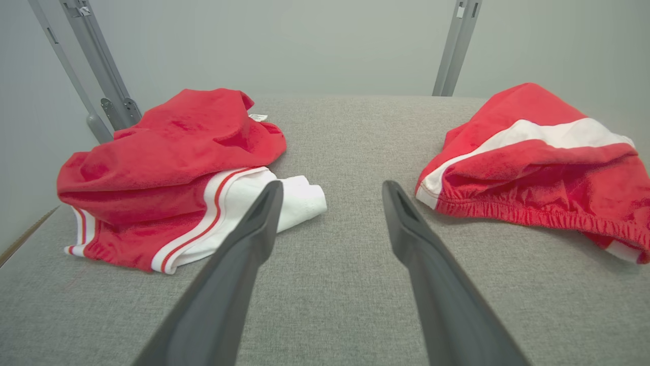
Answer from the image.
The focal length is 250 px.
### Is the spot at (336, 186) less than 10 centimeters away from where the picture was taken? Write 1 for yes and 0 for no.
0

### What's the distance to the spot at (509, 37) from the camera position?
Roughly 68.4 centimeters.

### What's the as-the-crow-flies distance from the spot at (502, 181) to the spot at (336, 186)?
Best guess: 14.4 centimeters.

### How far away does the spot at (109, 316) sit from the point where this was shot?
Approximately 16.7 centimeters.

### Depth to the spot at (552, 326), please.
About 16.3 centimeters.

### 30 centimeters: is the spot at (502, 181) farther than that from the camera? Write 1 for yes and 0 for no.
0

